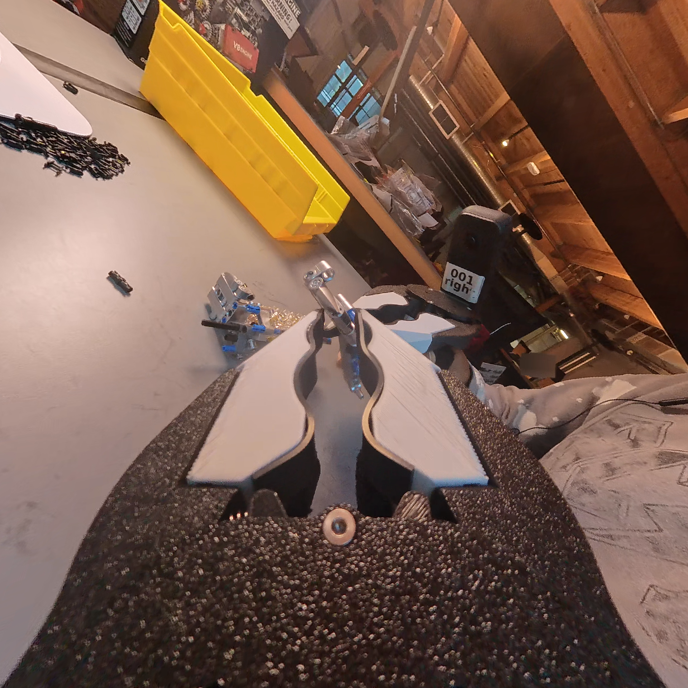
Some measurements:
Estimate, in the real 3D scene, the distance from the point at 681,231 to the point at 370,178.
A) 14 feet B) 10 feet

A) 14 feet

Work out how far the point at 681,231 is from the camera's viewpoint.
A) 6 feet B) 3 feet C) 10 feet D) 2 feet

C) 10 feet

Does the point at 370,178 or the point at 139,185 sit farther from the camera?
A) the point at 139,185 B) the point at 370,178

B) the point at 370,178

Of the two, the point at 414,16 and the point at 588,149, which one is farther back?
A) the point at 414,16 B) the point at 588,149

A) the point at 414,16

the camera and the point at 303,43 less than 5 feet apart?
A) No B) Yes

A) No

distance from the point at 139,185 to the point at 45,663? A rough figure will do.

1 foot.

